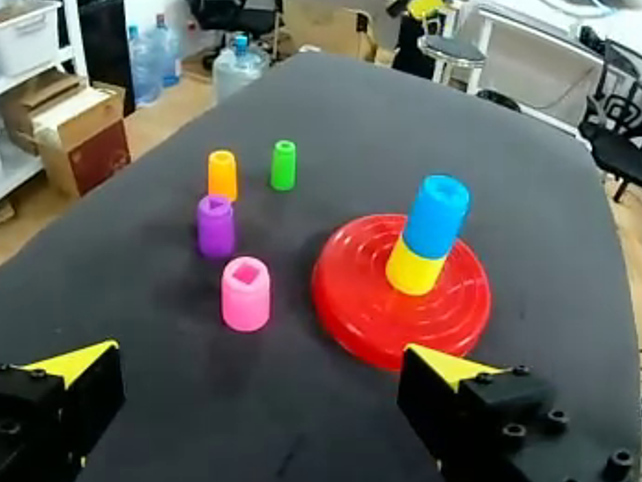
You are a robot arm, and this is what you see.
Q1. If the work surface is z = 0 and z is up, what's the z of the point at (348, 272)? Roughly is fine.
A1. 24 mm

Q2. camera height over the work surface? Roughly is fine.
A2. 285 mm

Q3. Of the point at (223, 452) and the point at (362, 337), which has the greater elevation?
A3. The point at (362, 337)

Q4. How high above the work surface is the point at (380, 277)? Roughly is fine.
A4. 25 mm

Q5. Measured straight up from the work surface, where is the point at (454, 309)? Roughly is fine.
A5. 25 mm

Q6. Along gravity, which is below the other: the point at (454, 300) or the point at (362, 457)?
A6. The point at (362, 457)

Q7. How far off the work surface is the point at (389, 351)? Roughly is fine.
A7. 22 mm

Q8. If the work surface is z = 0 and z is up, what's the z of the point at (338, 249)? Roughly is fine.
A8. 24 mm

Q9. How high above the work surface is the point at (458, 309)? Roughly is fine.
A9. 25 mm

